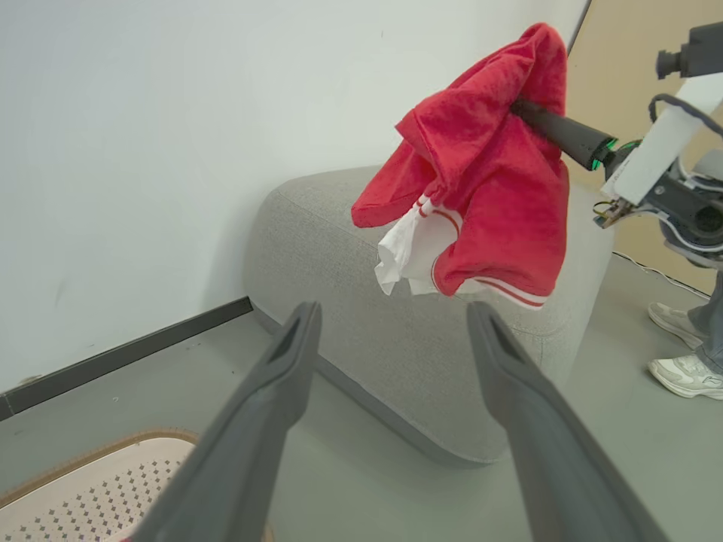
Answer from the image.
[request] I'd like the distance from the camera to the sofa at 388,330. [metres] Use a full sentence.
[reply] The distance from the camera to the sofa at 388,330 is 0.520 metres.
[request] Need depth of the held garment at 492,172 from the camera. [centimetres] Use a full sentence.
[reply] In this image, the depth of the held garment at 492,172 is roughly 26.6 centimetres.
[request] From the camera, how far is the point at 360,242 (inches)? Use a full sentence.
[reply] In this image, the depth of the point at 360,242 is roughly 21.1 inches.
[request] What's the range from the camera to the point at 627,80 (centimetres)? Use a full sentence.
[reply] The point at 627,80 lies at roughly 128.8 centimetres from the camera.
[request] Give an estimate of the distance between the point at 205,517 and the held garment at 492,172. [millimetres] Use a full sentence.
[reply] Between the point at 205,517 and the held garment at 492,172, the distance is 265 millimetres.
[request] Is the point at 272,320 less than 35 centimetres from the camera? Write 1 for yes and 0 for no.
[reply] 0
